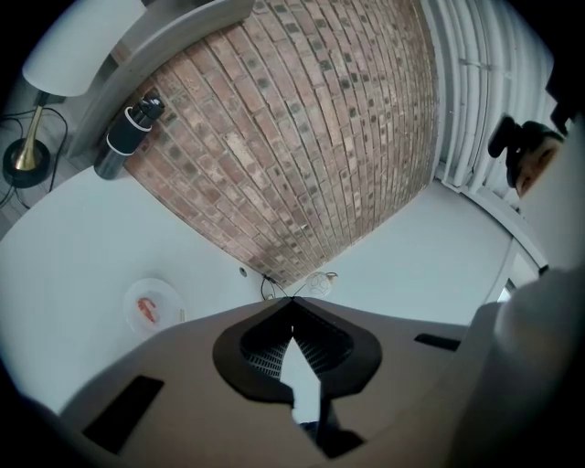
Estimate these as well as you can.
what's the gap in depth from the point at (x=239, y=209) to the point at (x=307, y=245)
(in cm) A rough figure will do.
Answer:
32
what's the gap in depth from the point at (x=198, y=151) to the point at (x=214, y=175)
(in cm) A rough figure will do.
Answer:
7
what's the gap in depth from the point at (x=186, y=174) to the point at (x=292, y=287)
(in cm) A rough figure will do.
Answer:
74
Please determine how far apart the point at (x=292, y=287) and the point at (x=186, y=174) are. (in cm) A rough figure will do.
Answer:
106
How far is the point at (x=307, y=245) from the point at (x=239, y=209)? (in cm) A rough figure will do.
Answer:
48
